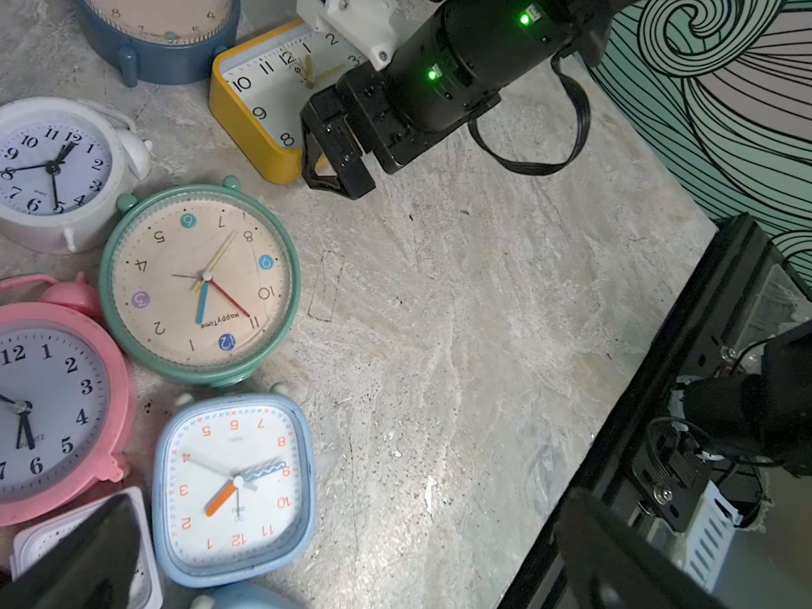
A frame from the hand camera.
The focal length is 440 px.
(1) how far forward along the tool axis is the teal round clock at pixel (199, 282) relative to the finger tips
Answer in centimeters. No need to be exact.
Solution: about 19 cm
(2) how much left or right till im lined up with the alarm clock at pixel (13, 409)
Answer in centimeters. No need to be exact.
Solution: 18 cm left
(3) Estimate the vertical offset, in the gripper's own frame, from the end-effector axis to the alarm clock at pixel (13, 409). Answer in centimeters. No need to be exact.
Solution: 9 cm down
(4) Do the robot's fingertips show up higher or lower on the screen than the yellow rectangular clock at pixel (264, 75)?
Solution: lower
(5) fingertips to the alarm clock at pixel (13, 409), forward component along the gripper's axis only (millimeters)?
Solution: about 112 mm
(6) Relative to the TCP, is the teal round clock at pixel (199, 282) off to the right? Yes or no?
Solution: no
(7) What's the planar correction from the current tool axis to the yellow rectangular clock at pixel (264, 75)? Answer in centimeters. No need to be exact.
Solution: 7 cm left, 5 cm up
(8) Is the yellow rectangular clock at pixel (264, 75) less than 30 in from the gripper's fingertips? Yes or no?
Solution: yes
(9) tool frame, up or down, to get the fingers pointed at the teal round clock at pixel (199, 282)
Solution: down
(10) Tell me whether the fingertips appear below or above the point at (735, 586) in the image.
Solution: above
